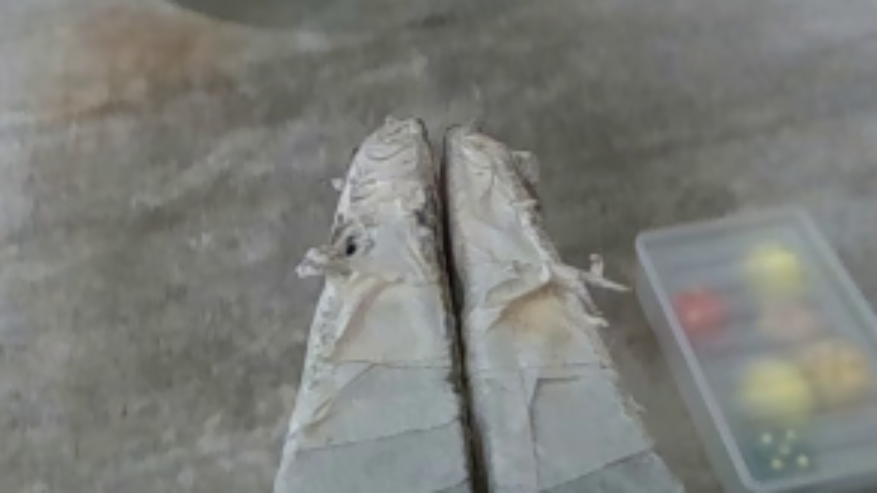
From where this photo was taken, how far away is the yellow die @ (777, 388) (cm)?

71.3

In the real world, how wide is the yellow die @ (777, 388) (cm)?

6.3

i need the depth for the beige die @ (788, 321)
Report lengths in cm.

75.4

